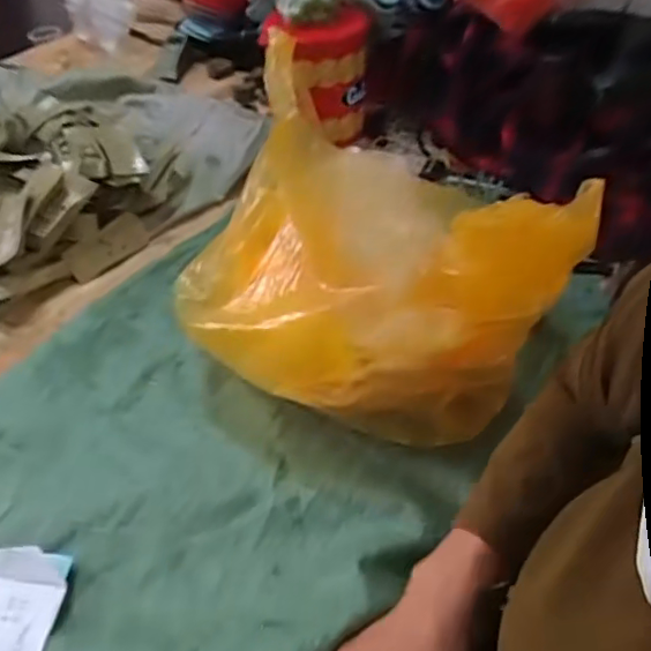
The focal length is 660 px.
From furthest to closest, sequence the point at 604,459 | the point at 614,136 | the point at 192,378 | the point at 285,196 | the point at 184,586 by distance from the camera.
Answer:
the point at 614,136, the point at 192,378, the point at 285,196, the point at 184,586, the point at 604,459

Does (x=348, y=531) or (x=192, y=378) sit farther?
(x=192, y=378)

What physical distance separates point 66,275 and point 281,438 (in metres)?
0.352

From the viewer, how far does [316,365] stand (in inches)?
21.85

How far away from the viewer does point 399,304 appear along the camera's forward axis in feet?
1.672

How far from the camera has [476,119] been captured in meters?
0.848

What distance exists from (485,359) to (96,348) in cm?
39.9

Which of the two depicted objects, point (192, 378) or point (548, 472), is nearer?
point (548, 472)

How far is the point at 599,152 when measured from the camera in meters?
0.817

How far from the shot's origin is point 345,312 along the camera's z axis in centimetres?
51.3

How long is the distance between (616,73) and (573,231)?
47.2 cm

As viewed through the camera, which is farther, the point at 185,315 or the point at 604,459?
the point at 185,315

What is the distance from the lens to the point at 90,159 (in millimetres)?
825

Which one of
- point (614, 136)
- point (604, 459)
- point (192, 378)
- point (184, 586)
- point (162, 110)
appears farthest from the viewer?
point (162, 110)

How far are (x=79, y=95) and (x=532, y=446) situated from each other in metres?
1.008

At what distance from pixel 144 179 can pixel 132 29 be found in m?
0.660

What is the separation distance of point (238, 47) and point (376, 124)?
1.210 feet

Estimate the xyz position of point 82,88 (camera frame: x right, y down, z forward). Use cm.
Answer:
(-41.5, -40.5, 112.0)

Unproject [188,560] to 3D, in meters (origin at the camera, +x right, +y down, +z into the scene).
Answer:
(-0.108, 0.185, 0.518)

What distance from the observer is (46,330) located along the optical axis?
74.2 centimetres

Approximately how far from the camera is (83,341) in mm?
697

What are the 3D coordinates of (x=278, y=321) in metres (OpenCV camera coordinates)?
(-0.038, -0.003, 0.532)

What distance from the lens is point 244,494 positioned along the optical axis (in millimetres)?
559
